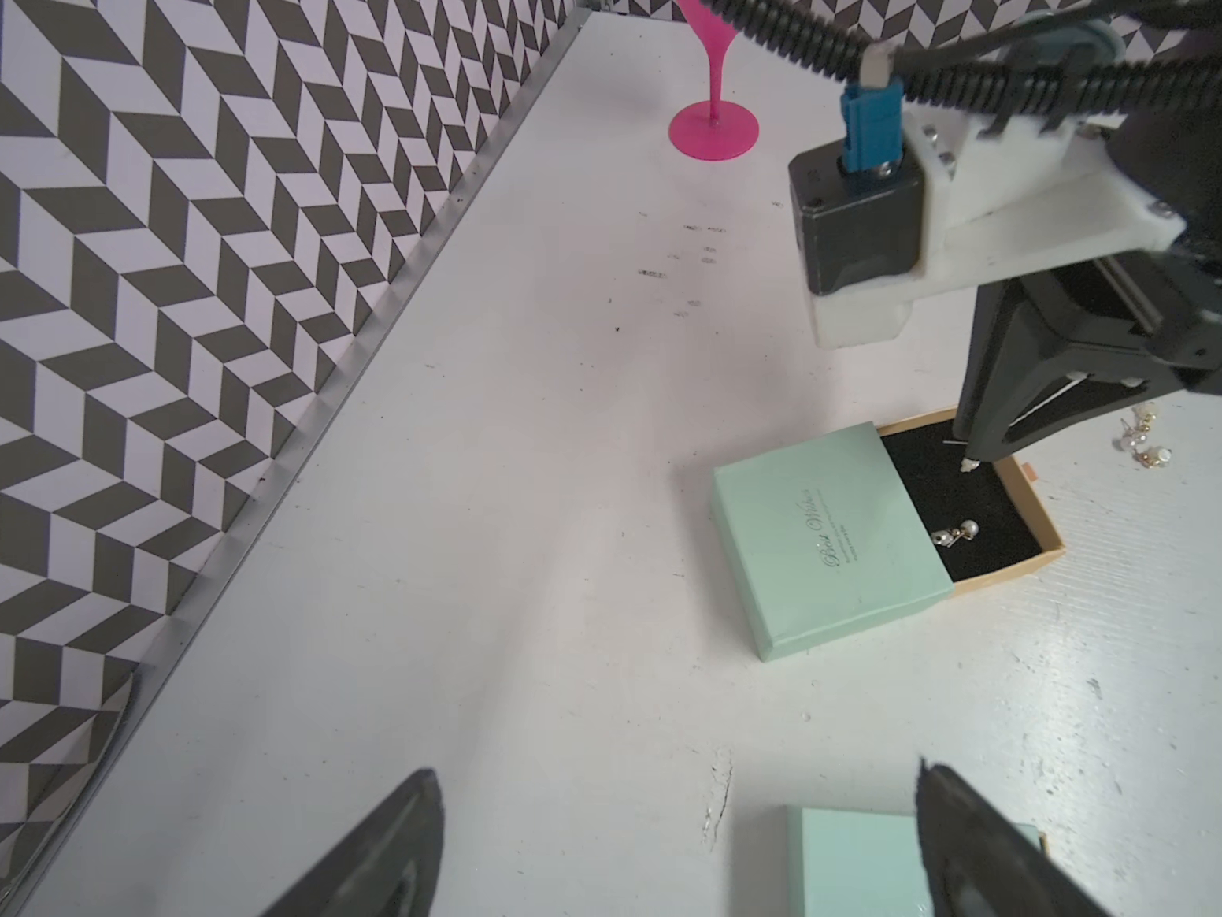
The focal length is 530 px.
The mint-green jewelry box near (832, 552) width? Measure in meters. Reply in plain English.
Measured across, the mint-green jewelry box near (832, 552) comes to 0.10 meters.
